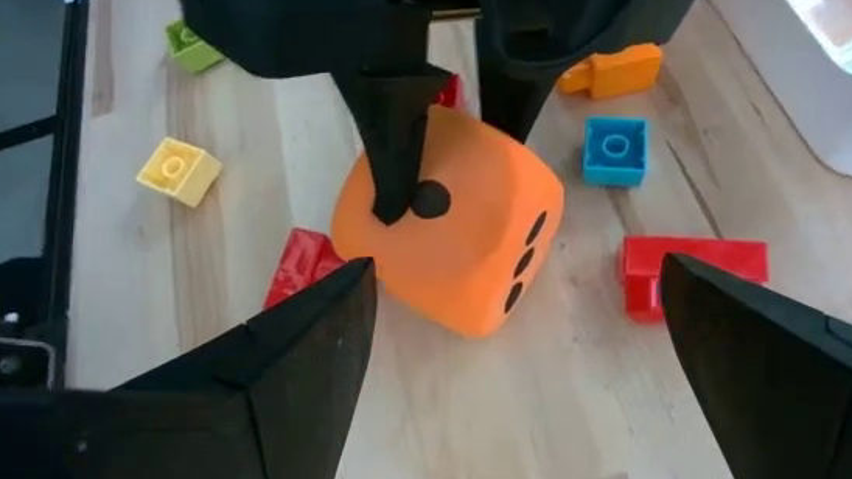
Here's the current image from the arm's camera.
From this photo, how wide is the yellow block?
3.8 centimetres

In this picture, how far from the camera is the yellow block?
30.6 centimetres

